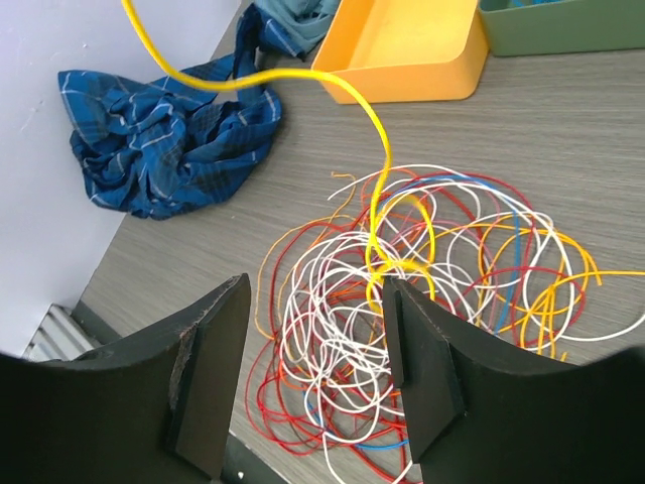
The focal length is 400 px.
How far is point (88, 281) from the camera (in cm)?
72.8
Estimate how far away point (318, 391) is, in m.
0.354
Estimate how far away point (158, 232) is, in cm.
60.6
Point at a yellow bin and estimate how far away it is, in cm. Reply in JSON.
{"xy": [399, 49], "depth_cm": 47.7}
